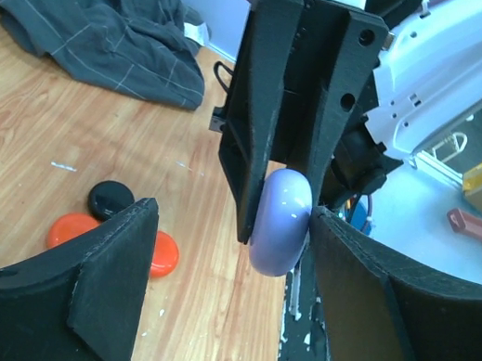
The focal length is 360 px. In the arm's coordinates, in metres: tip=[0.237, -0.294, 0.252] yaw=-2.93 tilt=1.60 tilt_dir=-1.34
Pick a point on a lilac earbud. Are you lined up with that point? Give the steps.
Lilac earbud: at (277, 239)
Spot straight below the gripper: (105, 350)
Error right in the picture ≈ 0.019 m
Error up in the picture ≈ -0.010 m, ignoring height (the point only appears above the landing spot because of the viewpoint)
Picture right, in the arm's axes = (cos(yaw), sin(yaw)) = (cos(-2.93), sin(-2.93)) = (-0.978, -0.210)
Picture up, in the arm's axes = (-sin(yaw), cos(yaw)) = (0.210, -0.978)
Move = error right × picture right + error up × picture up = 0.019 × (-0.978, -0.210) + (-0.010) × (0.210, -0.978) = (-0.021, 0.006) m
Target = tip + move = (0.237, -0.294) + (-0.021, 0.006) = (0.216, -0.288) m
Length of the move = √((-0.021)² + 0.006²) = 0.022 m
Lined up (within 0.02 m)? 0.022 ≥ 0.02, so no
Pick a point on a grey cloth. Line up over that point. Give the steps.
Grey cloth: at (69, 14)
Spot straight below the gripper: (105, 350)
Error right in the picture ≈ -0.150 m
Error up in the picture ≈ 0.347 m
Picture right, in the arm's axes = (cos(yaw), sin(yaw)) = (cos(-2.93), sin(-2.93)) = (-0.978, -0.210)
Picture up, in the arm's axes = (-sin(yaw), cos(yaw)) = (0.210, -0.978)
Move = error right × picture right + error up × picture up = -0.150 × (-0.978, -0.210) + 0.347 × (0.210, -0.978) = (0.220, -0.308) m
Target = tip + move = (0.237, -0.294) + (0.220, -0.308) = (0.457, -0.602) m
Length of the move = √(0.220² + (-0.308)²) = 0.379 m
Lined up to begin with (within 0.02 m)? 0.379 ≥ 0.02, so no
